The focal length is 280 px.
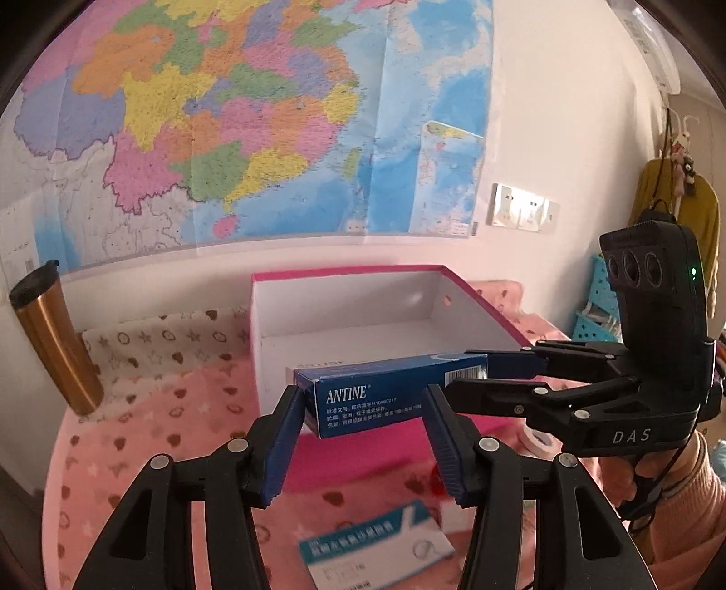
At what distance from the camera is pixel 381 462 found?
227 millimetres

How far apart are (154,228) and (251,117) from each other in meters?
0.187

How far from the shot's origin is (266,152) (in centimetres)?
28.7

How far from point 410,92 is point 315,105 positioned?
13.9 centimetres

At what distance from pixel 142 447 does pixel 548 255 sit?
2.819ft

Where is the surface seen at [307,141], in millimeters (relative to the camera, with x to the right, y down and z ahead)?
(-71, -223, 298)

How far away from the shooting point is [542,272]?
0.609 metres

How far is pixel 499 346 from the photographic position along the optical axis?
326mm

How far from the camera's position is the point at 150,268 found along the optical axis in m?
0.297

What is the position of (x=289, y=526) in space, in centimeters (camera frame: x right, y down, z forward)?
(-6.5, 18.1, 18.8)

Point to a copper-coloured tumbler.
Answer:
(55, 340)

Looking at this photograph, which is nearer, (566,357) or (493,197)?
(566,357)

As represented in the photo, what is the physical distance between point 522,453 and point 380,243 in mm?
352

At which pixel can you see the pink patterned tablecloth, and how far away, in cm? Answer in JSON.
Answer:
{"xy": [150, 422], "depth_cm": 24.3}

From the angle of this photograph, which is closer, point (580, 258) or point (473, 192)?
point (473, 192)

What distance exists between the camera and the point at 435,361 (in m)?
0.135

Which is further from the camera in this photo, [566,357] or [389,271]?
[389,271]

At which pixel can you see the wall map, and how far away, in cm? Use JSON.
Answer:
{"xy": [254, 117], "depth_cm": 25.8}

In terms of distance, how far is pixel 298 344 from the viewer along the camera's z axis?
0.389 metres

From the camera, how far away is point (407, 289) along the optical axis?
0.427 metres
